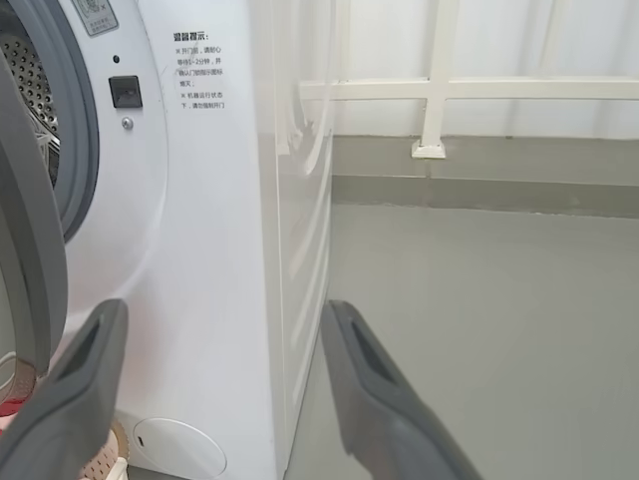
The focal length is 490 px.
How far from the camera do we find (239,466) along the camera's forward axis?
467 millimetres

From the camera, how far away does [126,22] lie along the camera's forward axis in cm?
27.9

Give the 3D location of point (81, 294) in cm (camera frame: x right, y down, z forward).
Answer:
(-21.3, 5.1, 40.7)

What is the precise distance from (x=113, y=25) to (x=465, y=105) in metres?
0.99

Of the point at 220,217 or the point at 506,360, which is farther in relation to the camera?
the point at 506,360

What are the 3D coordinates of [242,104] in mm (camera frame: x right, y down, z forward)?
(-45, -79, 284)

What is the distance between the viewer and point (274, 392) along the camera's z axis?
0.42m

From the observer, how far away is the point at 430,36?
1010mm

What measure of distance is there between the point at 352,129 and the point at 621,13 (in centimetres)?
51.6

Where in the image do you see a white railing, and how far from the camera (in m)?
(567, 92), 1.031 m

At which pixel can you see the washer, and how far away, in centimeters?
[220,227], 32.7 centimeters

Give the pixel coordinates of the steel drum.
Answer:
(26, 76)

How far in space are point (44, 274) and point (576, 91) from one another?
3.468ft

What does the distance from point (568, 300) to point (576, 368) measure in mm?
152

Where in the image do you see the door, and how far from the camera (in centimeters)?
(11, 274), 20.8 centimeters

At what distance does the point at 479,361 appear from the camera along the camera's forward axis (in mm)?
711

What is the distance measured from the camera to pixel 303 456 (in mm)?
557

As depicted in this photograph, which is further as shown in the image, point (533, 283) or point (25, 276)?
point (533, 283)

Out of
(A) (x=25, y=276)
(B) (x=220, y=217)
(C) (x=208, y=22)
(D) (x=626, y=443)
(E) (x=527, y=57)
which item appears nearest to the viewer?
(A) (x=25, y=276)

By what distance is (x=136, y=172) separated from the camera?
1.094 feet

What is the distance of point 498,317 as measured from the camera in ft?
2.60
